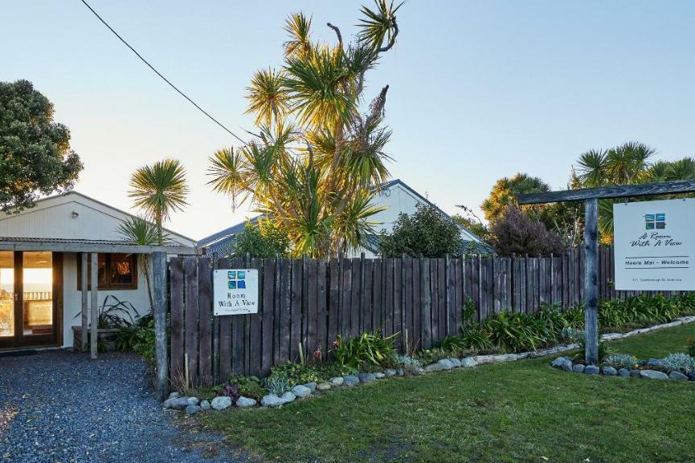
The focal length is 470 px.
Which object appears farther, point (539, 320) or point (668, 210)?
point (539, 320)

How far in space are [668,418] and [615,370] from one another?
2.05m

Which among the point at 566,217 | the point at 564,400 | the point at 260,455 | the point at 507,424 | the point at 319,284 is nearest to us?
the point at 260,455

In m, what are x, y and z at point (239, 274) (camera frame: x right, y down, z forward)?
(-1.35, 0.53, 5.64)

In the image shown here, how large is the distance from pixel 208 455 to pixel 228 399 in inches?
53.1

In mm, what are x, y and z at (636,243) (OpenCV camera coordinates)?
(3962, 192, 7011)

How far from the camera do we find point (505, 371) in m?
6.56

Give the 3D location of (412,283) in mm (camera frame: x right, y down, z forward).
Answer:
(992, 836, 7522)

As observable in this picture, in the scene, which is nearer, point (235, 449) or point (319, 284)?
point (235, 449)

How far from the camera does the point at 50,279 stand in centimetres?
924

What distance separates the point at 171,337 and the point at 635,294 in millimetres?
11382

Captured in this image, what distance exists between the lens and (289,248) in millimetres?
8019

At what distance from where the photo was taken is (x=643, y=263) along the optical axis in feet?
22.8

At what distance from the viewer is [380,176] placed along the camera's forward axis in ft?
27.9

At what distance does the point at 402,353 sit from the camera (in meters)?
7.25

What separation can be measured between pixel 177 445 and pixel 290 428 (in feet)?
3.34

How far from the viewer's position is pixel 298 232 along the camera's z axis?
302 inches

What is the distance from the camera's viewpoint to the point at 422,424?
4.31m

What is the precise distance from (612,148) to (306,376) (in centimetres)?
1400

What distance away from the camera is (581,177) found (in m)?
16.8

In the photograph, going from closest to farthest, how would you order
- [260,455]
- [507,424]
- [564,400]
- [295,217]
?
[260,455], [507,424], [564,400], [295,217]

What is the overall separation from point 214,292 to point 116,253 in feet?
17.3

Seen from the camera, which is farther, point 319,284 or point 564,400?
point 319,284
